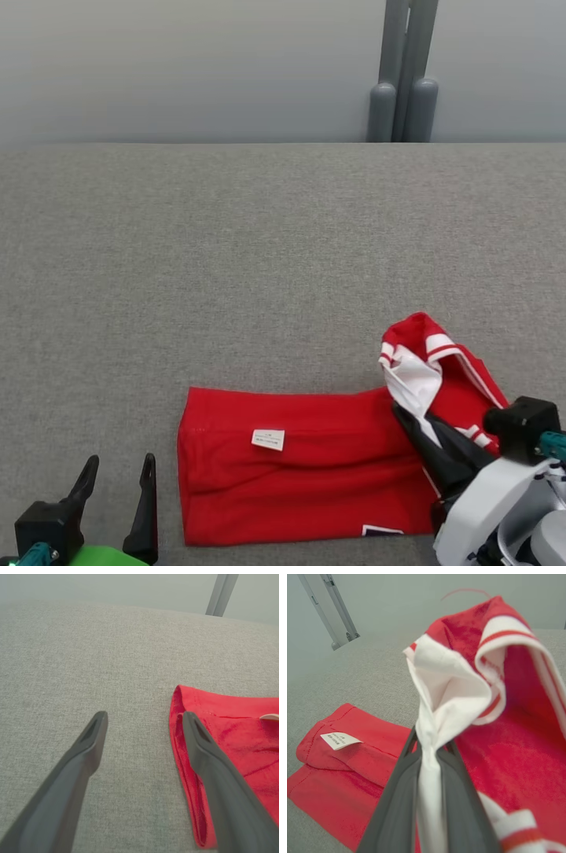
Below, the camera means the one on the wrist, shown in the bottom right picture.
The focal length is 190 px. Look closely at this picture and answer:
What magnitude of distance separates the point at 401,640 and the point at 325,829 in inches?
14.74

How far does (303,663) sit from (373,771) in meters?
0.917

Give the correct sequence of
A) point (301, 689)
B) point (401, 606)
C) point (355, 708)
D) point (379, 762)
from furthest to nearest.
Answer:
point (401, 606) > point (301, 689) > point (355, 708) > point (379, 762)

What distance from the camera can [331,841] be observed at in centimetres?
16.9

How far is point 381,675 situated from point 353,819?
222 millimetres

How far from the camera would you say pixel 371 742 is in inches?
8.12

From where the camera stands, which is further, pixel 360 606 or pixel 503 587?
pixel 360 606

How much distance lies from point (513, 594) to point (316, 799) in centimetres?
71.3

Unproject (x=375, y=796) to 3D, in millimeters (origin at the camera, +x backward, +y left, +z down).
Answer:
(-177, 48, 78)

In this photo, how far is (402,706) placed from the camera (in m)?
0.254

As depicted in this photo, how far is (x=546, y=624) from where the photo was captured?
1.935ft

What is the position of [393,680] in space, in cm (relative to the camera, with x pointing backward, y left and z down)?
(-30.6, 5.3, -5.3)

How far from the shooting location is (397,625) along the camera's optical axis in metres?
0.885

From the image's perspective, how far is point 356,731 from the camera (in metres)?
0.225

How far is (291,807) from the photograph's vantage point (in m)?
0.205

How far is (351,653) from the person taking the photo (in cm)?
45.2

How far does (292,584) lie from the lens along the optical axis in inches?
30.04

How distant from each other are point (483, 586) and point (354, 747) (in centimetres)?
65.8

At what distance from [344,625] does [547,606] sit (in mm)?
949

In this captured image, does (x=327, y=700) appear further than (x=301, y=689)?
No

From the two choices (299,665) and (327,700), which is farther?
(299,665)

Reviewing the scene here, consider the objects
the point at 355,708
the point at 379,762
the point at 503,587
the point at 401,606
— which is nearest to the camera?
the point at 379,762

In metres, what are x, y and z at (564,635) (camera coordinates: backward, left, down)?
(-0.314, -0.229, -0.129)
